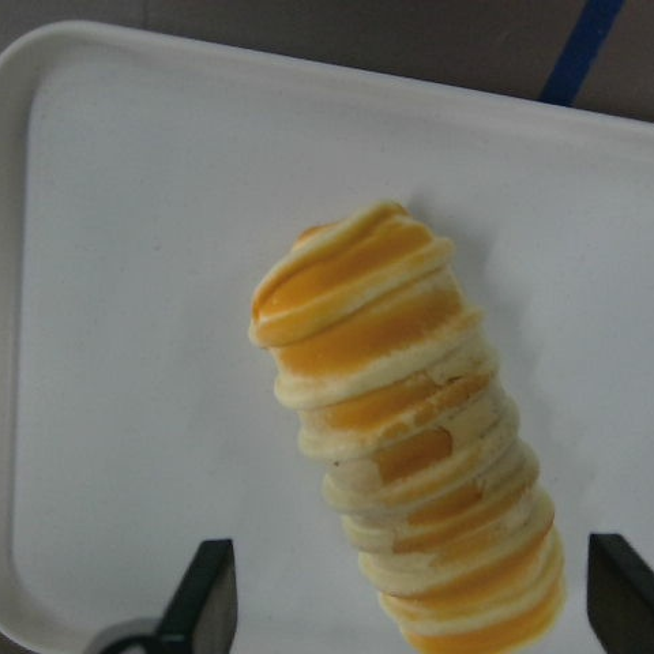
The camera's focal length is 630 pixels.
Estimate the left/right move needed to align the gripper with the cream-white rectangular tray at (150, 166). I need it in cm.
7.8 cm to the left or so.

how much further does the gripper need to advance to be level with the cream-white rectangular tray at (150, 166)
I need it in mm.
50 mm forward.

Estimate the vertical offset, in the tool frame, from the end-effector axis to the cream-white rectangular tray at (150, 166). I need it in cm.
It's 10.3 cm up.

